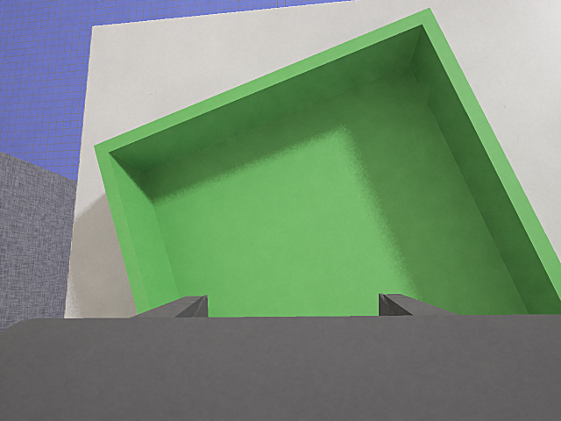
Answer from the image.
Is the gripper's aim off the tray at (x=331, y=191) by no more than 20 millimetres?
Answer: No.
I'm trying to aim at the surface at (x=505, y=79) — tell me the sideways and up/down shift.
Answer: Right 130 millimetres, up 93 millimetres.
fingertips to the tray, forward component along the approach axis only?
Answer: 123 millimetres.
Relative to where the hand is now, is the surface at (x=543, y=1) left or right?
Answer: Right.
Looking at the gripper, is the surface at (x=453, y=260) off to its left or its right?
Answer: Right.
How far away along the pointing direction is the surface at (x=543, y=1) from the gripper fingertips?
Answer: 148 millimetres.
